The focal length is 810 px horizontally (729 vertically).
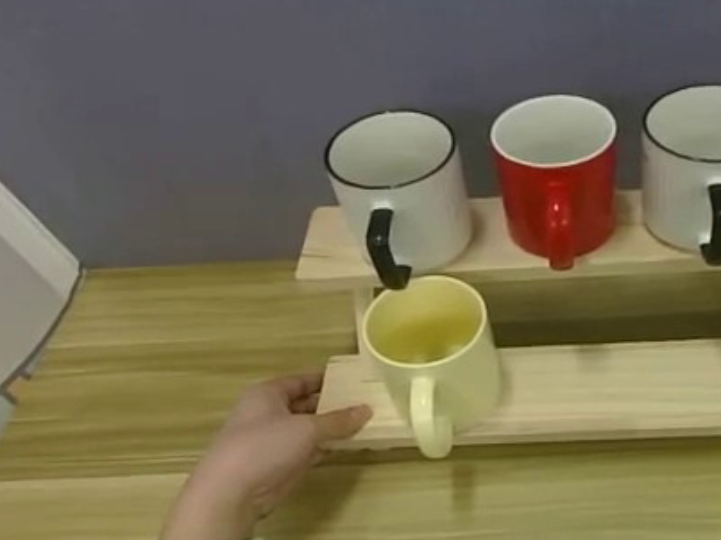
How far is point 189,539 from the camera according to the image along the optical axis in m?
0.49

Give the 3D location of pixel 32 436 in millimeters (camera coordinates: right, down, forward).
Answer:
(-251, 145, 712)

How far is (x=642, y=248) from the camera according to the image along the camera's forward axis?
0.53 metres

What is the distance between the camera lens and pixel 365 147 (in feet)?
1.71

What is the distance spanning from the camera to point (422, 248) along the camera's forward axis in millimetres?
538

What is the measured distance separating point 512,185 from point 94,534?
15.93 inches

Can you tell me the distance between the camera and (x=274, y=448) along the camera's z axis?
0.53m

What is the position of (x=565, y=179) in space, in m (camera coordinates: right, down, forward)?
(0.123, -0.062, 0.478)

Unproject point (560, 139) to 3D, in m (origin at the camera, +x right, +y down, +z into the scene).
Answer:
(0.123, -0.090, 0.488)

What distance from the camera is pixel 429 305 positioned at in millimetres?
519

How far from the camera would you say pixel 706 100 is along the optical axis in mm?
494

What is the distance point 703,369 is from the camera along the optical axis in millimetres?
542

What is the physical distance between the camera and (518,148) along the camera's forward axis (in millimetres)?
495

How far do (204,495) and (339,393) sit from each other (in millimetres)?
141
